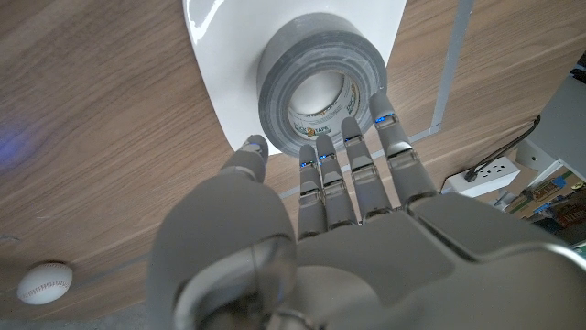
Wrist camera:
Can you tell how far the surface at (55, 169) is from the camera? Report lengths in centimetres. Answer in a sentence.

The camera sees the surface at (55, 169) at a depth of 27.4 centimetres.

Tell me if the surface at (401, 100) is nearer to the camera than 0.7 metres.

Yes.

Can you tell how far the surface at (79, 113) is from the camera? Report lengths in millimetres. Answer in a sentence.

Looking through the camera, the surface at (79, 113) is about 229 millimetres away.

